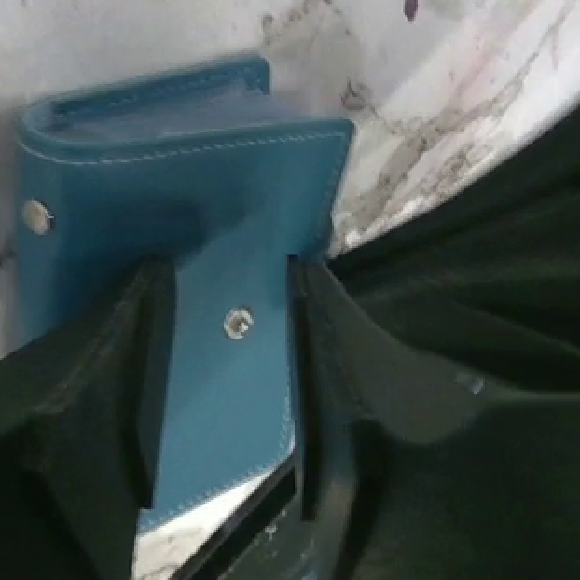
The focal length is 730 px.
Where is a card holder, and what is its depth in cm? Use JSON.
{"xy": [200, 168], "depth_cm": 14.7}
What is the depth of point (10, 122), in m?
0.138
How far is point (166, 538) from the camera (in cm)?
22.9
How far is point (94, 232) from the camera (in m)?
0.137
